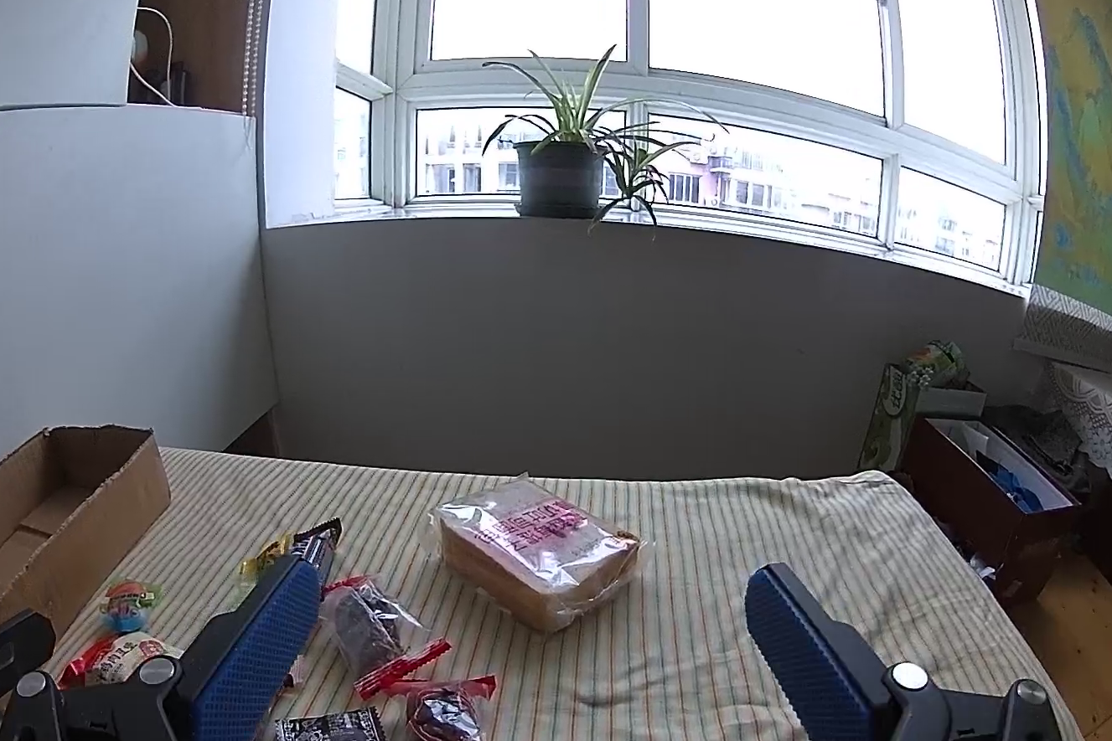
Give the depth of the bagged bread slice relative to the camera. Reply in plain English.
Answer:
The scene depth at the bagged bread slice is 26.4cm.
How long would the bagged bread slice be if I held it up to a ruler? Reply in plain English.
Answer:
The estimated length of the bagged bread slice is 10.8cm.
